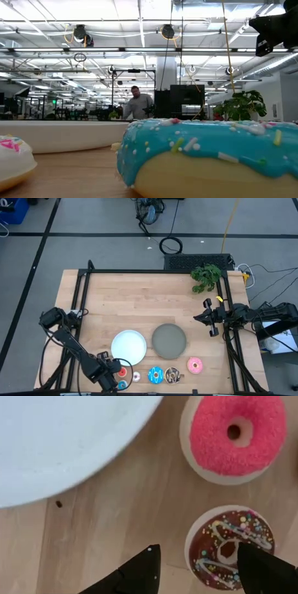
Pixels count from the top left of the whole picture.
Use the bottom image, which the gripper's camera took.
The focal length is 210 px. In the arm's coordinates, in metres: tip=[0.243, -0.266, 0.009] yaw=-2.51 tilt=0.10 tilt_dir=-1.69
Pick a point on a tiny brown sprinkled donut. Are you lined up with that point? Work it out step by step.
Tiny brown sprinkled donut: at (229, 547)
Where the gripper would land: (197, 548)
Error right in the picture ≈ 0.016 m
Error up in the picture ≈ 0.002 m
Picture right, in the arm's axes = (cos(yaw), sin(yaw)) = (cos(-2.51), sin(-2.51)) = (-0.807, -0.590)
Picture up, in the arm's axes = (-sin(yaw), cos(yaw)) = (0.590, -0.807)
Move = error right × picture right + error up × picture up = 0.016 × (-0.807, -0.590) + 0.002 × (0.590, -0.807) = (-0.012, -0.011) m
Target = tip + move = (0.243, -0.266) + (-0.012, -0.011) = (0.231, -0.277) m
Length of the move = √((-0.012)² + (-0.011)²) = 0.016 m
Lined up (within 0.02 m)? 0.016 < 0.02, so yes
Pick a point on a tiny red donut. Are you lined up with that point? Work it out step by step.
Tiny red donut: at (234, 433)
Where the gripper would land: (197, 548)
Error right in the picture ≈ 0.018 m
Error up in the picture ≈ 0.058 m
Picture right, in the arm's axes = (cos(yaw), sin(yaw)) = (cos(-2.51), sin(-2.51)) = (-0.807, -0.590)
Picture up, in the arm's axes = (-sin(yaw), cos(yaw)) = (0.590, -0.807)
Move = error right × picture right + error up × picture up = 0.018 × (-0.807, -0.590) + 0.058 × (0.590, -0.807) = (0.020, -0.057) m
Target = tip + move = (0.243, -0.266) + (0.020, -0.057) = (0.263, -0.323) m
Length of the move = √(0.020² + (-0.057)²) = 0.060 m
Lined up (within 0.02 m)? 0.060 ≥ 0.02, so no
